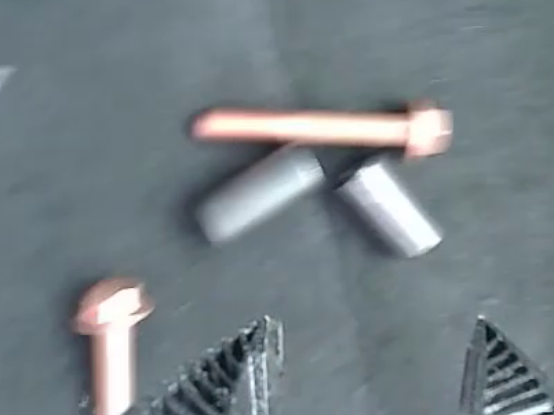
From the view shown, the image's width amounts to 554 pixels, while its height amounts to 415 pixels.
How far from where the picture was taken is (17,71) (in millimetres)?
201

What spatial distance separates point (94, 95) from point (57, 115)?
13mm

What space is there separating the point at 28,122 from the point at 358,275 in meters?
0.123

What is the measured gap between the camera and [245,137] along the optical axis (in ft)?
0.695

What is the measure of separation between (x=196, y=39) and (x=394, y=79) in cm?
6.9

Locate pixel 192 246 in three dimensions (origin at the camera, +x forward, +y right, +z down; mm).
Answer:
(217, -29, 13)

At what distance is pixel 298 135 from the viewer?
0.696ft

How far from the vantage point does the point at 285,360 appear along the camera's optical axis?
230 mm

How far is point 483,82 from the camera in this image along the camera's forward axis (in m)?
0.225

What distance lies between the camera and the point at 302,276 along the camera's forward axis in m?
0.226

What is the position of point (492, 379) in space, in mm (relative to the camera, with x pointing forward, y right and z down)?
(104, 37, 29)

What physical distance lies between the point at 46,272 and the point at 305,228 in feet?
0.291

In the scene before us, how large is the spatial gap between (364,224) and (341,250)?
0.50 inches

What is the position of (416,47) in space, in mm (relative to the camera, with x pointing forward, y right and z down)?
(219, 49, -55)

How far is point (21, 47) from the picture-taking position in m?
0.200

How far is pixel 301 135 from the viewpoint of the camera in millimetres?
212

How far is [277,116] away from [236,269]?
55mm

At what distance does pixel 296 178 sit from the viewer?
0.680ft
